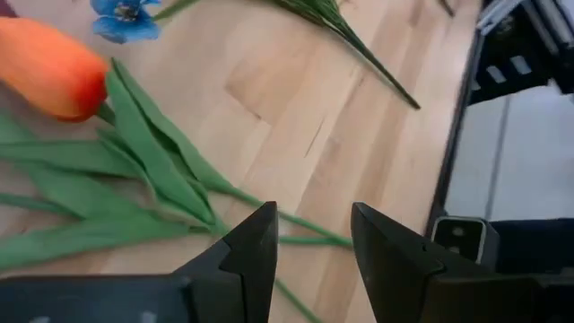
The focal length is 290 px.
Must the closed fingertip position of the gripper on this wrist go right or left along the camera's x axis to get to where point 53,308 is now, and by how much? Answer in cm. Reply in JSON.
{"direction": "left", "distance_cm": 3.9}

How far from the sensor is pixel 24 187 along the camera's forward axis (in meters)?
0.134

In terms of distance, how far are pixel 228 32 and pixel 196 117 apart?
6.5 cm

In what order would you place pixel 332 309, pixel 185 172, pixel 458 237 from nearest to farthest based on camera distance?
1. pixel 185 172
2. pixel 332 309
3. pixel 458 237

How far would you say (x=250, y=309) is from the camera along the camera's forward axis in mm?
64

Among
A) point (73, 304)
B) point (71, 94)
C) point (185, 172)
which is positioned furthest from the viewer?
point (185, 172)

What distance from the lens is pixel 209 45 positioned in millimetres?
190

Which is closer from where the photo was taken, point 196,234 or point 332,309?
point 196,234

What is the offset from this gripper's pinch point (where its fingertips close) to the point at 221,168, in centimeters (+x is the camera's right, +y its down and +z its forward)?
(-5.3, -1.6, 7.6)

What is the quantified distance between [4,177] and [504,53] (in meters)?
0.666

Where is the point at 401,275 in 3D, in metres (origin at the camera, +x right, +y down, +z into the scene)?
(0.027, 0.027, 0.069)

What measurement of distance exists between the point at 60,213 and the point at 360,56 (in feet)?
0.812

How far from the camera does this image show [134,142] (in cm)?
13.9

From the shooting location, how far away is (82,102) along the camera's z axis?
0.119 meters

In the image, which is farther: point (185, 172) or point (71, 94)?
point (185, 172)

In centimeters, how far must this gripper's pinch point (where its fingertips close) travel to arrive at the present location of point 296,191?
10.3

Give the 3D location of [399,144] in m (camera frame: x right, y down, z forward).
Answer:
(0.106, -0.018, 0.278)

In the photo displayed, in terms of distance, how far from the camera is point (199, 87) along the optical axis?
0.184 metres

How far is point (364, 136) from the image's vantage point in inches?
10.03

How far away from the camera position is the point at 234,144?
7.54 inches

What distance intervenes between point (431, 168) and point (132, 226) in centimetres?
27.7

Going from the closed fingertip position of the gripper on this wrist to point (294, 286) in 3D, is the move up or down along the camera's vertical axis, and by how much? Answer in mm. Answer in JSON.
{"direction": "down", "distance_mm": 66}

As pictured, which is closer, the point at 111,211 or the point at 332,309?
the point at 111,211

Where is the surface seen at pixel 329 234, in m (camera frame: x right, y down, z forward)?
(0.031, 0.054, 0.222)

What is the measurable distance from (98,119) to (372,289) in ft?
0.506

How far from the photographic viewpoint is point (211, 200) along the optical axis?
178 millimetres

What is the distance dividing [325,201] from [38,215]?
17.1 cm
